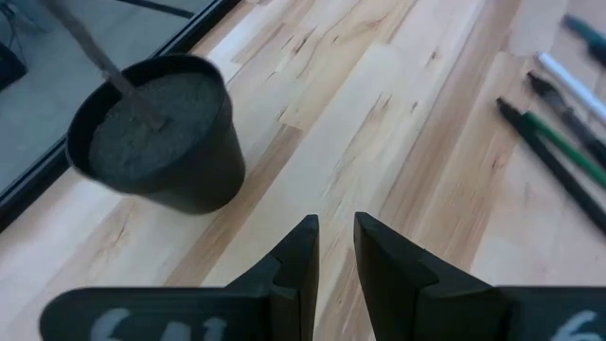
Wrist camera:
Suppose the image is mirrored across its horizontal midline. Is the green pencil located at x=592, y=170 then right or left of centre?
Right
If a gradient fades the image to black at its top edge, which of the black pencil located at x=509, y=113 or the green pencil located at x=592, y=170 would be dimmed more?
The black pencil
